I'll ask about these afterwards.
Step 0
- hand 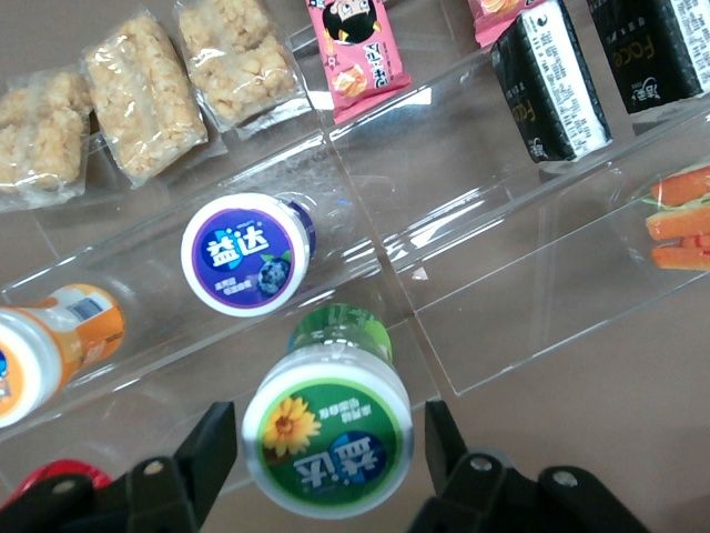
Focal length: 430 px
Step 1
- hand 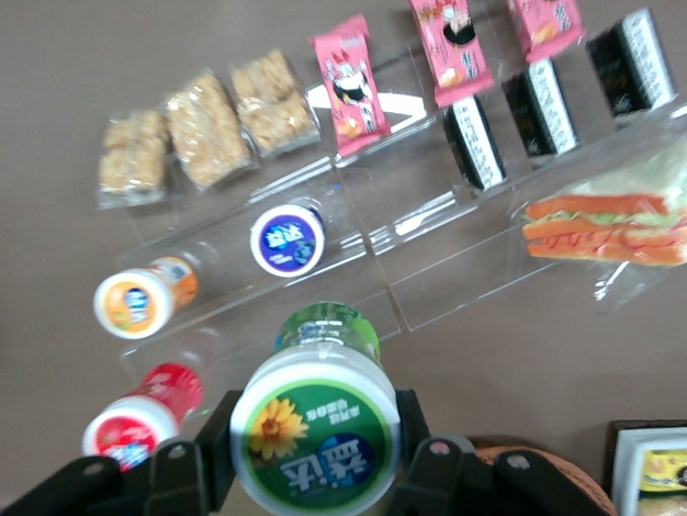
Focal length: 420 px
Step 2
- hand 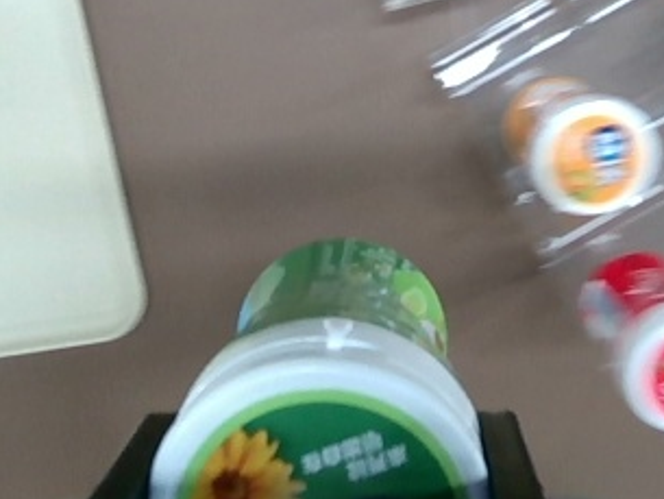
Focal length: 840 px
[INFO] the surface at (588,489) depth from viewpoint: 62.9 centimetres
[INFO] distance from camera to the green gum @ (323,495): 13.4 centimetres
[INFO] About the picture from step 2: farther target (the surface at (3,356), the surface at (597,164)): The surface at (3,356)
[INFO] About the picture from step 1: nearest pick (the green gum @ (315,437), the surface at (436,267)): The green gum @ (315,437)
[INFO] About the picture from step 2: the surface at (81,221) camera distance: 56.5 centimetres
